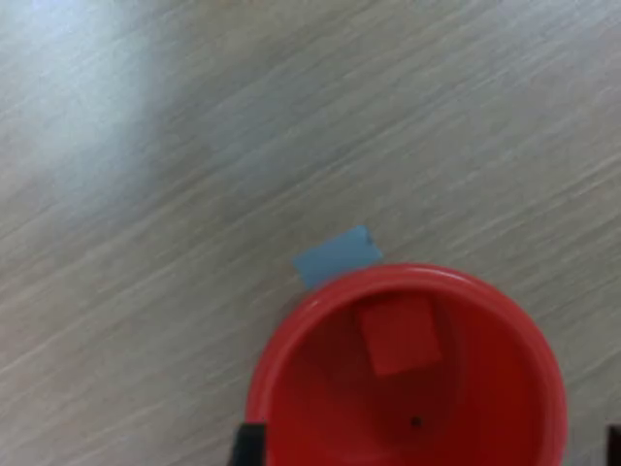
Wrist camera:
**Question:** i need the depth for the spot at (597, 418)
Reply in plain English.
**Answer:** Around 25.7 centimeters.

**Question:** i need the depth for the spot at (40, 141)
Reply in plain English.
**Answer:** Around 23.8 centimeters.

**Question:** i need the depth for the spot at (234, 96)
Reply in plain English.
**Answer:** Around 24.1 centimeters.

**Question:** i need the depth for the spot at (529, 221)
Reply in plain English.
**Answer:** Around 25.0 centimeters.

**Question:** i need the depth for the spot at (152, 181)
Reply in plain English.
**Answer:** Around 24.1 centimeters.

